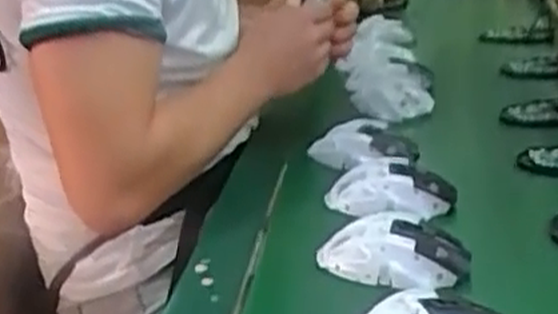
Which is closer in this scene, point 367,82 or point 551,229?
point 551,229

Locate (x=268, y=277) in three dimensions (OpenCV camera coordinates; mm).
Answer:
(-8, 99, 690)

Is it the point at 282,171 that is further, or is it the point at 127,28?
the point at 282,171

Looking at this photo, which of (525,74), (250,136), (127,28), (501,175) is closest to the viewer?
(127,28)

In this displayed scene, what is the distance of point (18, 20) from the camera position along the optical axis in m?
0.741

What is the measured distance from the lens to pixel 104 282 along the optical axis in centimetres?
83.9

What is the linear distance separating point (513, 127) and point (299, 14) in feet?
0.922

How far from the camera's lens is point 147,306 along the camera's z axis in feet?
2.797

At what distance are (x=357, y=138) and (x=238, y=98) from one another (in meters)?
0.141

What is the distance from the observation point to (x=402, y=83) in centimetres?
102.6

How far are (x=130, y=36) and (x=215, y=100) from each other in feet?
0.453

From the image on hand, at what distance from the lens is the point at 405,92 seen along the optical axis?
101.8 centimetres

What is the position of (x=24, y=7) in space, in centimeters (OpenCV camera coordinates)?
(-21.5, -12.6, 71.9)

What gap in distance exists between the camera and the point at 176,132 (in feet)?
2.676

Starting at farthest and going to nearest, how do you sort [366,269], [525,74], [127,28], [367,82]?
[525,74] > [367,82] > [127,28] > [366,269]

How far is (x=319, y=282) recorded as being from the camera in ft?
2.152

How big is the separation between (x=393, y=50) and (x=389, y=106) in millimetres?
206

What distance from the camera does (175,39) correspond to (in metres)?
0.803

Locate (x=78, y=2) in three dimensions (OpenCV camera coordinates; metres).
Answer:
(-0.159, -0.122, 0.673)

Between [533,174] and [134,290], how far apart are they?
1.365 feet

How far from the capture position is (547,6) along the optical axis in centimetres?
142.4

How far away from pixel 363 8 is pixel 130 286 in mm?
809

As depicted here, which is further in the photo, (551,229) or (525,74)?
(525,74)
